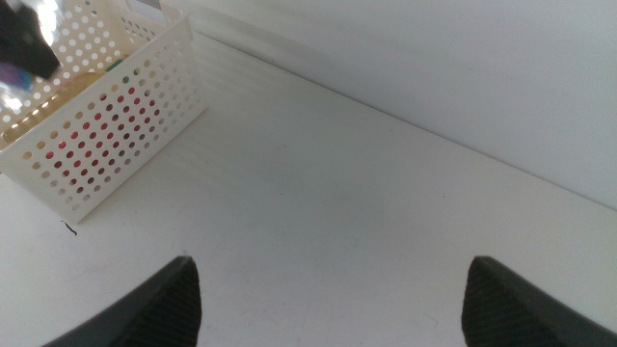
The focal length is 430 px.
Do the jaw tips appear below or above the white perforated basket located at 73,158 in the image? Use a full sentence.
In the image, the jaw tips are below the white perforated basket located at 73,158.
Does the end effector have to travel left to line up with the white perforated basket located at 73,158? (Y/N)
Y
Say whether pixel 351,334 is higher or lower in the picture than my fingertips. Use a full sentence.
In the picture, pixel 351,334 appears lower than the fingertips.
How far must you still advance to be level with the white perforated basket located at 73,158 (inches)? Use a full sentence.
The fingertips would draw level with the white perforated basket located at 73,158 after a forward move of 13 inches.
